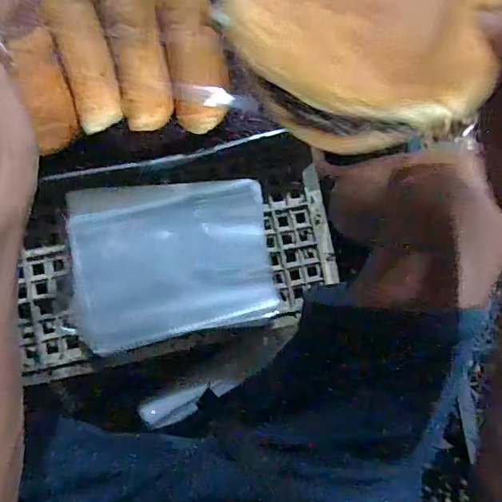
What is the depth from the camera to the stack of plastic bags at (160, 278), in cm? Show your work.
Edge pixels: (71, 267), (271, 267)
True size across the line of sight ≈ 22.5 cm
Size in pixels = 271 - 71 = 200 px
Focal length ≈ 450 px
Distance from the camera = focal length × true size / size in pixels = 450 × 22.5 / 200 = 50.6 cm
